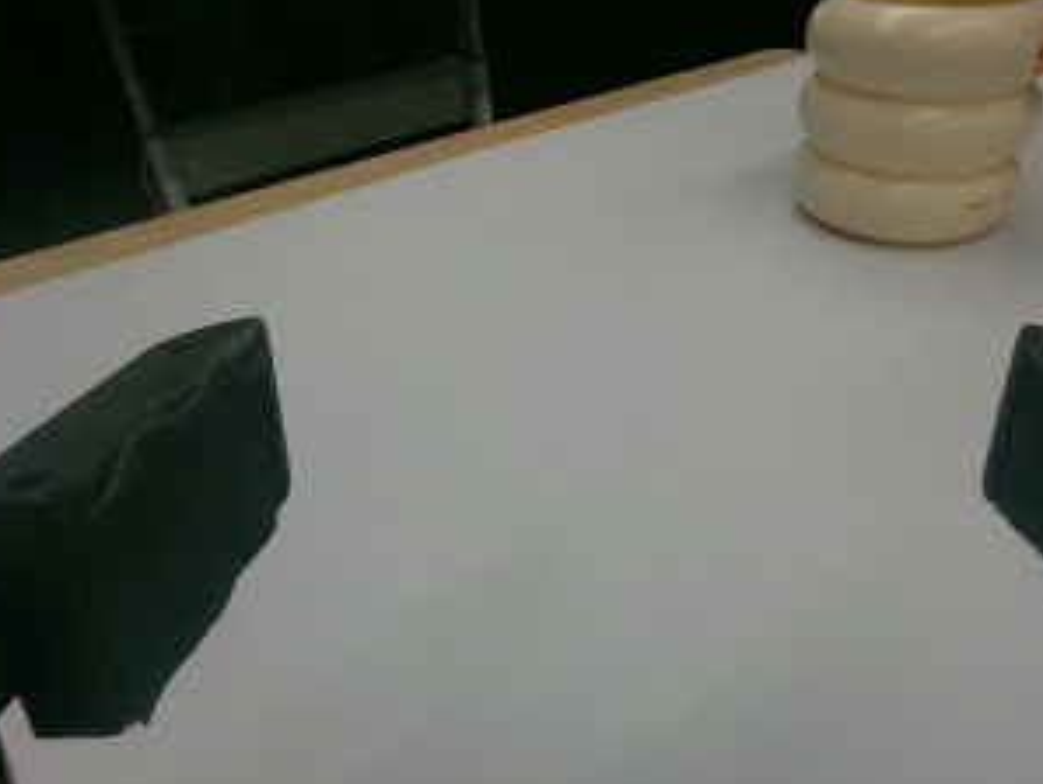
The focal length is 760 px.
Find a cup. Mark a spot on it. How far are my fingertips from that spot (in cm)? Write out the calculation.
Where the fingertips would meet: at (649, 398), depth ≈ 11.2 cm
Cup: at (932, 47), depth ≈ 29.5 cm
Ahead = object depth − fingertip depth = 29.5 − 11.2 = 18.3 cm
Right of the fingertips ≈ 12.8 cm
Down from the fingertips ≈ -13.4 cm
Straight-line distance = √(ahead² + right² + down²) = √(18.3² + 12.8² + (-13.4)²) = 26.0 cm
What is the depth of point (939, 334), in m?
0.291
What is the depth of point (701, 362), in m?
0.282
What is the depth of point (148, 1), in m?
1.489
